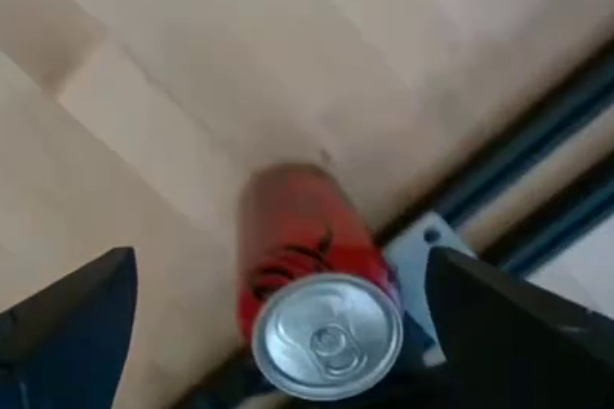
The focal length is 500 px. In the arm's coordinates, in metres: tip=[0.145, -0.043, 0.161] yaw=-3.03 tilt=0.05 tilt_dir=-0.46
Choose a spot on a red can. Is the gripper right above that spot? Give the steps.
Red can: at (316, 306)
Going straight down, the gripper lands at: (269, 122)
Offset right in the image ≈ 0.014 m
Offset up in the image ≈ -0.037 m
Image right, in the arm's axes = (cos(yaw), sin(yaw)) = (cos(-3.03), sin(-3.03)) = (-0.994, -0.111)
Image up, in the arm's axes = (-sin(yaw), cos(yaw)) = (0.111, -0.994)
Move = offset right × image right + offset up × image up = 0.014 × (-0.994, -0.111) + (-0.037) × (0.111, -0.994) = (-0.018, 0.035) m
New position = tip + move = (0.145, -0.043) + (-0.018, 0.035) = (0.127, -0.008) m
Length of the move = √((-0.018)² + 0.035²) = 0.039 m
Lined up (within 0.02 m)? 0.039 ≥ 0.02, so no
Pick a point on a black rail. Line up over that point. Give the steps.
Black rail: at (547, 209)
Going straight down, the gripper lands at: (269, 122)
Offset right in the image ≈ 0.159 m
Offset up in the image ≈ -0.048 m
Image right, in the arm's axes = (cos(yaw), sin(yaw)) = (cos(-3.03), sin(-3.03)) = (-0.994, -0.111)
Image up, in the arm's axes = (-sin(yaw), cos(yaw)) = (0.111, -0.994)
Move = offset right × image right + offset up × image up = 0.159 × (-0.994, -0.111) + (-0.048) × (0.111, -0.994) = (-0.163, 0.030) m
New position = tip + move = (0.145, -0.043) + (-0.163, 0.030) = (-0.018, -0.013) m
Length of the move = √((-0.163)² + 0.030²) = 0.166 m
Lined up already (within 0.02 m)? 0.166 ≥ 0.02, so no
